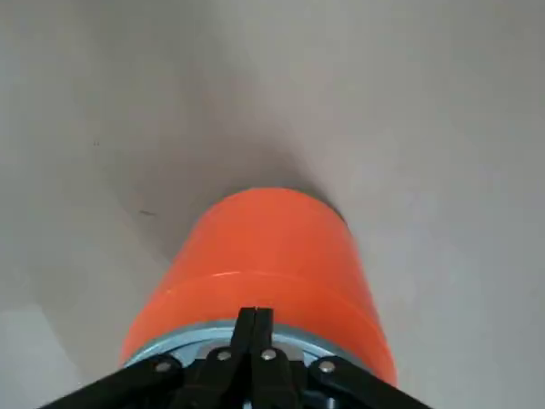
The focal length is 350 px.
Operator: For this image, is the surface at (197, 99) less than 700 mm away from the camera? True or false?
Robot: true
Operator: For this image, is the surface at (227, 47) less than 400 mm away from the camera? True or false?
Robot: true
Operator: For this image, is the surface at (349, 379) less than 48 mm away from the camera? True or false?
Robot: false
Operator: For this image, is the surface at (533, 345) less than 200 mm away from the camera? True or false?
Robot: false
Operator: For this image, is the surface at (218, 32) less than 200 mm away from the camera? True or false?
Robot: false
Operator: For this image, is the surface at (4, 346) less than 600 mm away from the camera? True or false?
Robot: true
